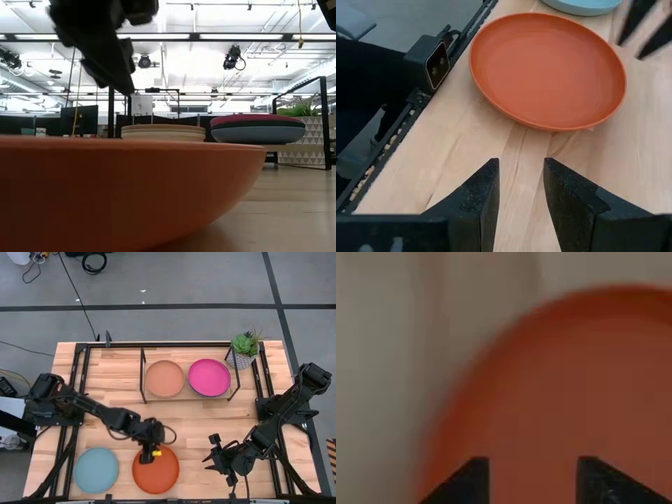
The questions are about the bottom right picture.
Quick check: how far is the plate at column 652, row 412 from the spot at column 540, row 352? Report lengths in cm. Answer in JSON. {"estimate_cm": 6.1}
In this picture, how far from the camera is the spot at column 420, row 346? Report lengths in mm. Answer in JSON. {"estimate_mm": 197}
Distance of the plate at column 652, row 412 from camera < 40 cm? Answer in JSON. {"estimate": true}
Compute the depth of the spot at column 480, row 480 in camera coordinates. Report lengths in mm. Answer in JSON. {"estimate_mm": 90}
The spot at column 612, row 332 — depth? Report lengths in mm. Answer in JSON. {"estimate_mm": 209}
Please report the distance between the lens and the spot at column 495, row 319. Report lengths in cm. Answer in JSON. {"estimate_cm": 21.0}
